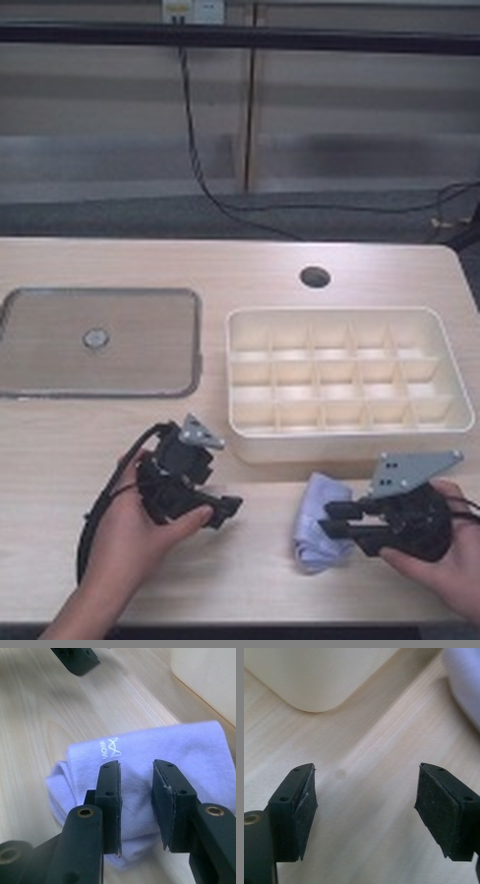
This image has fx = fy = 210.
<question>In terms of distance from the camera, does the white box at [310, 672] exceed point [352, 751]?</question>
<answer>No.</answer>
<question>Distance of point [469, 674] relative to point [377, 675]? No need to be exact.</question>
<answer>62 mm.</answer>
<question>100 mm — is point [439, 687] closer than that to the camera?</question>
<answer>No.</answer>
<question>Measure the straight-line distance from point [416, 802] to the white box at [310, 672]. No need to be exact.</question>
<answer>82 mm.</answer>
